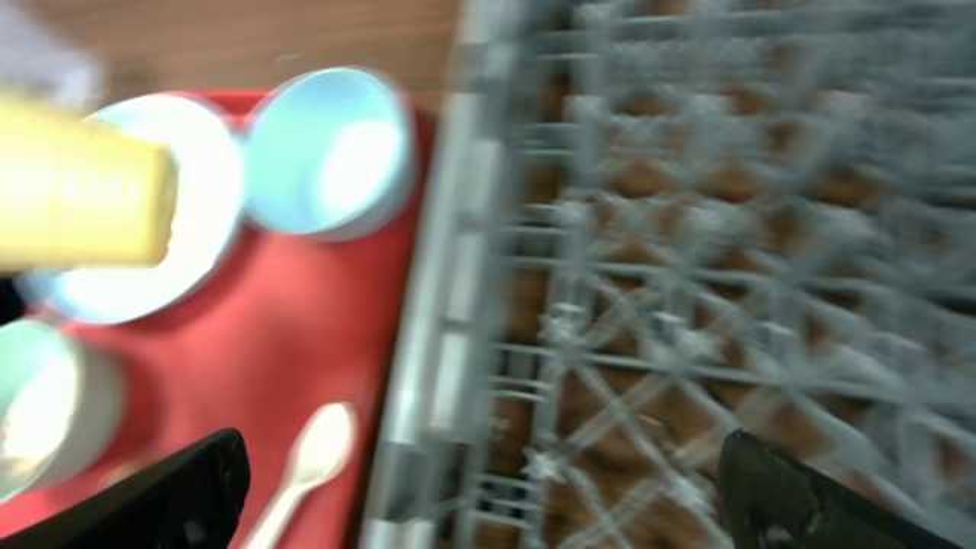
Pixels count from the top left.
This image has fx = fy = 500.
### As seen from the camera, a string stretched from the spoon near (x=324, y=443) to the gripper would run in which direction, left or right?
right

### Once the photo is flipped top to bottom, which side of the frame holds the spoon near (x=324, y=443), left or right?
left

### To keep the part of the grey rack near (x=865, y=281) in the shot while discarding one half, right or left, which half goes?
left

